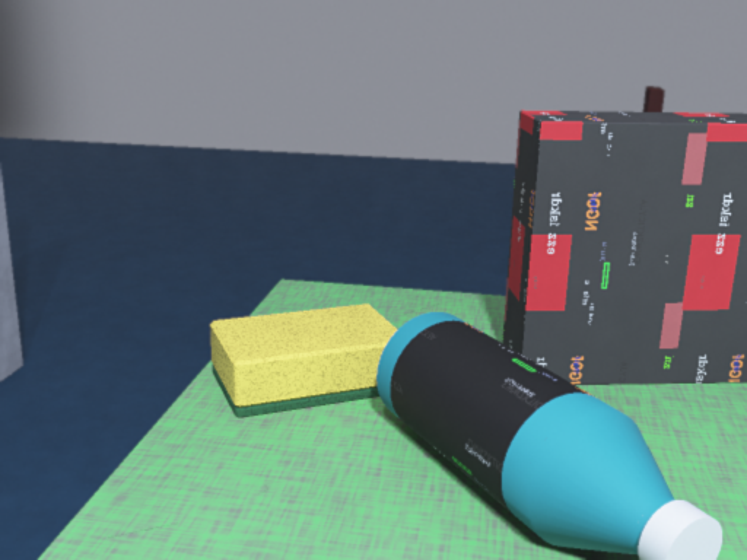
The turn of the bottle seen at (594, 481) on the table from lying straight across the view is 62 deg.
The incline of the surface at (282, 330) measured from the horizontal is 0 deg.
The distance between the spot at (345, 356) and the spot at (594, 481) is 191 mm.
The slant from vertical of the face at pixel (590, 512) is 8 deg.
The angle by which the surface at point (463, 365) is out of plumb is 58 deg.
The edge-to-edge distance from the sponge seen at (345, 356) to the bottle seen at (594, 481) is 33 mm.
